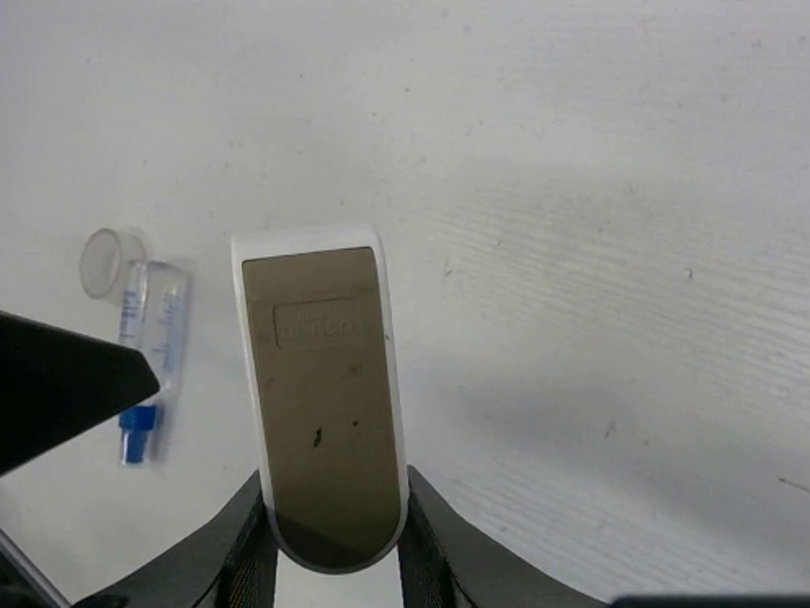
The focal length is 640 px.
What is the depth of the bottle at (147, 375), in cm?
40.8
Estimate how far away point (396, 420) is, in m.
0.117
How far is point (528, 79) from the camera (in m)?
0.281
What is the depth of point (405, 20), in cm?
32.0
